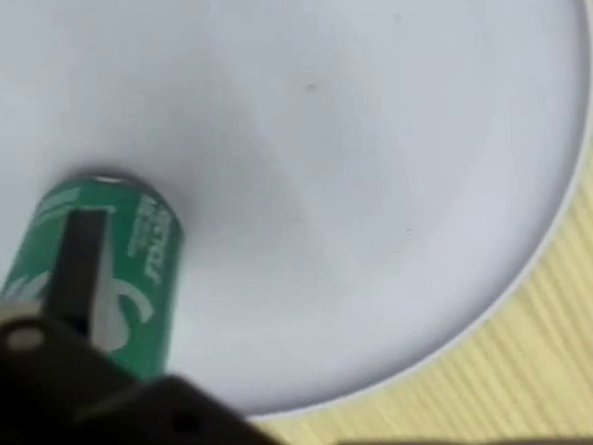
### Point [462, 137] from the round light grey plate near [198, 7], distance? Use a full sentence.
From point [462, 137] to the round light grey plate near [198, 7] it is 10.0 cm.

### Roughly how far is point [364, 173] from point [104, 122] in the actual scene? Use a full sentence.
The real-world distance between point [364, 173] and point [104, 122] is approximately 9.3 cm.

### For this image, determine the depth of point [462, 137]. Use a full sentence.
Measured from the camera, point [462, 137] is 32.5 cm away.

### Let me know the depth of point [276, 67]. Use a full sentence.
From the viewpoint of this photo, point [276, 67] is 31.2 cm away.

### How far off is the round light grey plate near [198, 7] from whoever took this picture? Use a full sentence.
In this image, the depth of the round light grey plate near [198, 7] is roughly 30.0 cm.

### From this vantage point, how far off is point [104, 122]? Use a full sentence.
Point [104, 122] lies at roughly 31.9 cm from the camera.

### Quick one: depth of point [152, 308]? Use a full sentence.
Point [152, 308] sits 30.2 cm from the camera.

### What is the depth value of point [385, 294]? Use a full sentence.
Seen from the camera, point [385, 294] lies at a depth of 35.5 cm.

